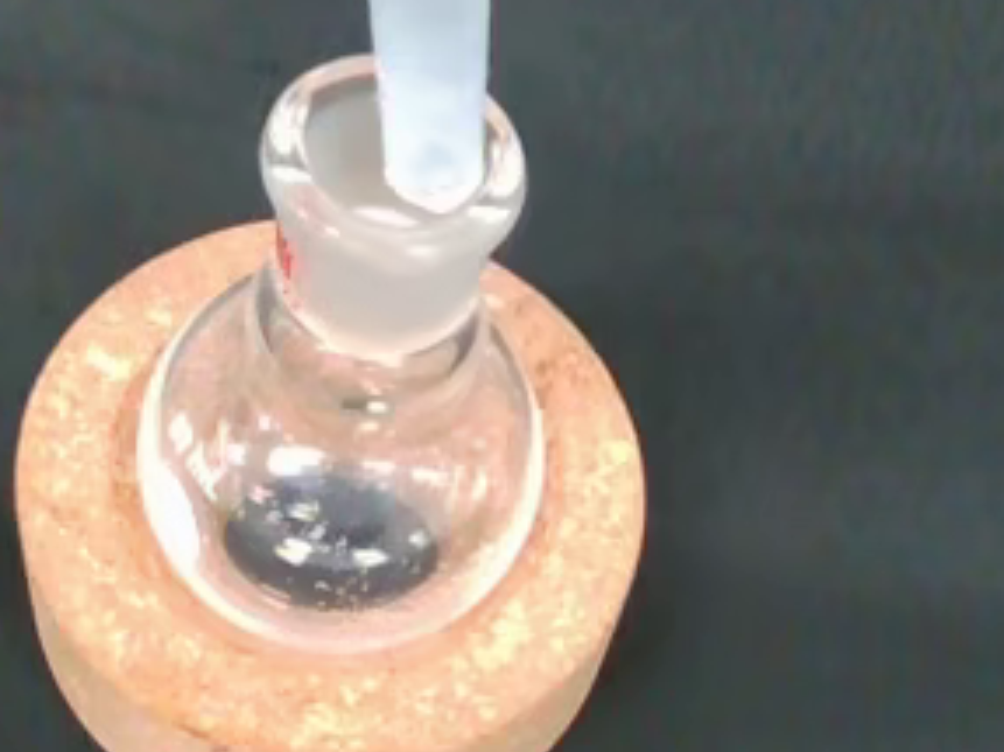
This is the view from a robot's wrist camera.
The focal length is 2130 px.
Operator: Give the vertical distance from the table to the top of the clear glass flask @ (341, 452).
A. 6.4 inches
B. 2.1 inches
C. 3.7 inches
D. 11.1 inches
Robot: C. 3.7 inches
